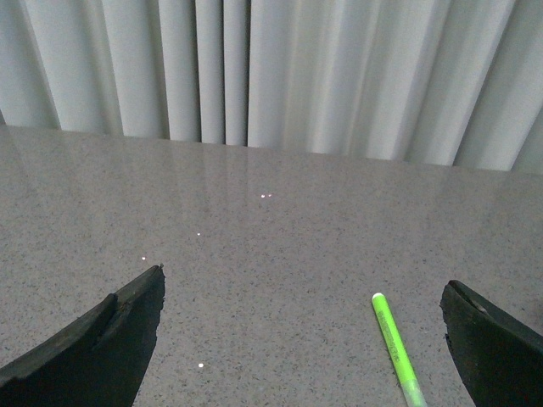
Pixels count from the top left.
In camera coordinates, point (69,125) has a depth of seven hundred twenty-nine millimetres.
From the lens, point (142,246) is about four hundred thirty-seven millimetres away.
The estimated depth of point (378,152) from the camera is six hundred ninety-four millimetres.
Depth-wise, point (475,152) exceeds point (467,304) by six hundred four millimetres.
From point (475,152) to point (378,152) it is two hundred millimetres.
